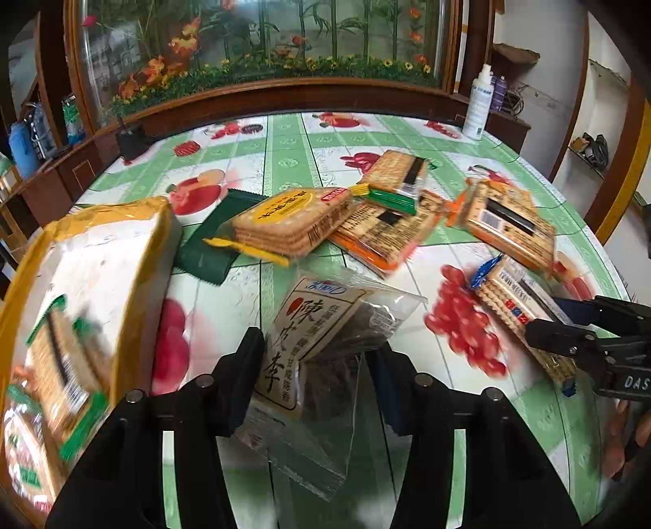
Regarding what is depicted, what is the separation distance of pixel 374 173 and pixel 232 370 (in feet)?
0.56

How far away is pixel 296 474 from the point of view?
0.299ft

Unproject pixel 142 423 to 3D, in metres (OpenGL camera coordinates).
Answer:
(-0.051, -0.048, -0.052)

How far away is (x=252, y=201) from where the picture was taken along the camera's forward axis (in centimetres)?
21.3

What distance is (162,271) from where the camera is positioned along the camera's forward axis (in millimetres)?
153

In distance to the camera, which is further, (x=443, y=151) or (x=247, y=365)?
(x=443, y=151)

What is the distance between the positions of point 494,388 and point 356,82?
117.2 centimetres

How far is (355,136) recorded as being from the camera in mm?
331

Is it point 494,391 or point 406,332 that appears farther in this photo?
point 406,332

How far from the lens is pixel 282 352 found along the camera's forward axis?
0.10 m

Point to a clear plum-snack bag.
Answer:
(322, 338)

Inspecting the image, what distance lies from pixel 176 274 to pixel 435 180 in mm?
286

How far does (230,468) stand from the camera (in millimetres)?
91

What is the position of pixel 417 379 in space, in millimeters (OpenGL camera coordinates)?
(36, -39, -75)

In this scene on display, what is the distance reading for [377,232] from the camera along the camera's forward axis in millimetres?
166

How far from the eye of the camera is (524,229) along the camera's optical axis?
0.17 meters

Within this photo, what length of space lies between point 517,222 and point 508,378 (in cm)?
14.3

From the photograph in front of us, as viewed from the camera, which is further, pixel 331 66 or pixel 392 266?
pixel 331 66
